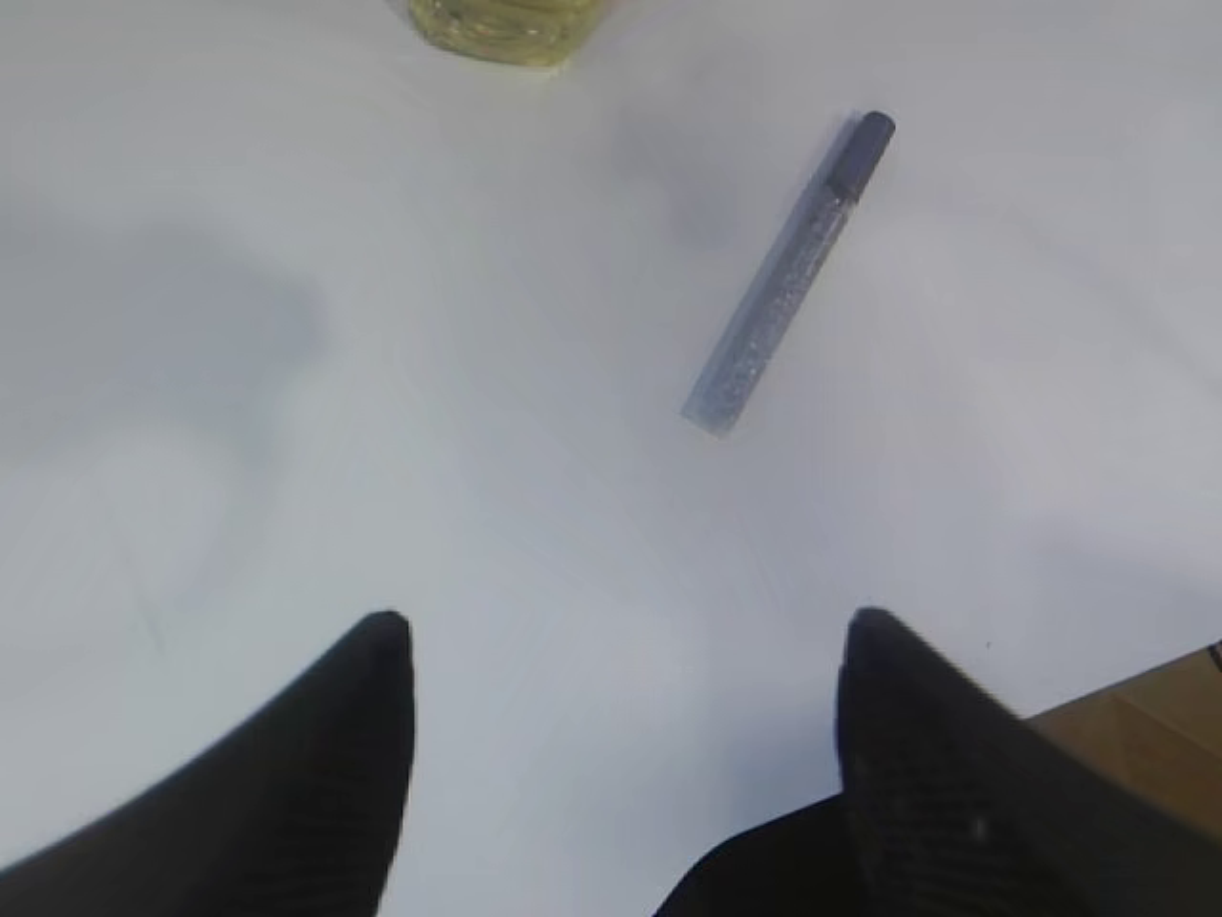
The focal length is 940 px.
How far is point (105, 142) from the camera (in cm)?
29.1
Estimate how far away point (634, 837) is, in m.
0.33
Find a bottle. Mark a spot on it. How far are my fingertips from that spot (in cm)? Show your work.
Where the fingertips would meet: pixel (629, 674), depth ≈ 12.0 cm
Bottle: pixel (531, 33), depth ≈ 31.5 cm
Forward = object depth − fingertip depth = 31.5 − 12.0 = 19.5 cm
Right of the fingertips ≈ -2.9 cm
Down from the fingertips ≈ -16.3 cm
Total distance = √(forward² + right² + down²) = √(19.5² + (-2.9)² + (-16.3)²) = 25.6 cm
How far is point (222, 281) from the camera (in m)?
0.30
